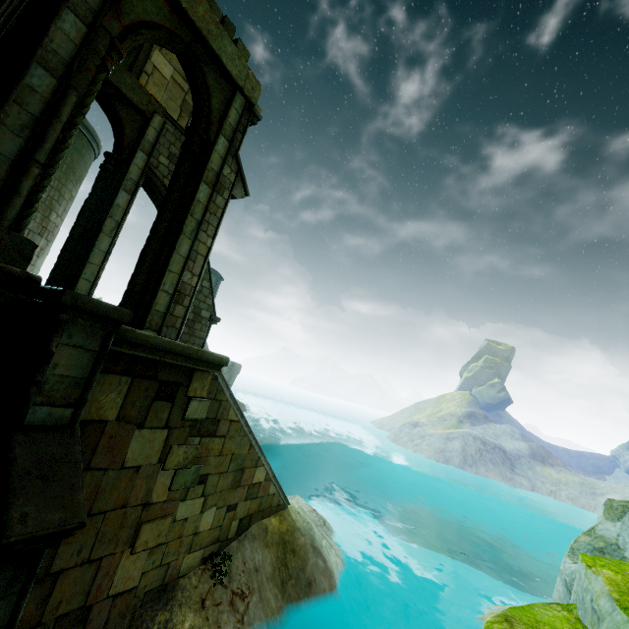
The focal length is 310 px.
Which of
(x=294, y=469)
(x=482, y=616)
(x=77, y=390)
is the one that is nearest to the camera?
(x=77, y=390)

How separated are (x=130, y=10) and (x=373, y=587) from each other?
1581 cm

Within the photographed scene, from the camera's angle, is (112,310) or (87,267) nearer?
(112,310)

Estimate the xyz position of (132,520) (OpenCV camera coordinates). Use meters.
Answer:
(-2.95, 3.33, 5.09)

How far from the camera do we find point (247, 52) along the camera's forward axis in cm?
861

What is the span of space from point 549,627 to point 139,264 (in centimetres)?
983

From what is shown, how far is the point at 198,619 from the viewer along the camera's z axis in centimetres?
582

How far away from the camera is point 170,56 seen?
10.9 meters

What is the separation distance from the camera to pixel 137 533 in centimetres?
519

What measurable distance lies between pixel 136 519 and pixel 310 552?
5315mm

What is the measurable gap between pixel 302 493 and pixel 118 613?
36914 millimetres

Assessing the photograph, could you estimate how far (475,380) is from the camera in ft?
227

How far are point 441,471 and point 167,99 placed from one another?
43.4 metres

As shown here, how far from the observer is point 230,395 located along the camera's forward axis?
6828mm

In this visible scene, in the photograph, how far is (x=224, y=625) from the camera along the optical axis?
600 cm

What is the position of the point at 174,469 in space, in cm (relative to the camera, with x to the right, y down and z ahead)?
(-250, 276, 561)

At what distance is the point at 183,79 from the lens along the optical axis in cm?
1144

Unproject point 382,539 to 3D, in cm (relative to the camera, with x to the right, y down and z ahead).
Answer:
(287, 943, 1321)

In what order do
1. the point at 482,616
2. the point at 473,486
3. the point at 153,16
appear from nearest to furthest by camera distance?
the point at 153,16 < the point at 482,616 < the point at 473,486

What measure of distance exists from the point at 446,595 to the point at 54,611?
11.1 meters

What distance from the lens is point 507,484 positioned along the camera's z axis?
36.4 meters

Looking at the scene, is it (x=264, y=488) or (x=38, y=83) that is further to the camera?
(x=264, y=488)

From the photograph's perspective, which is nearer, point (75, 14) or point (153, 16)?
point (75, 14)
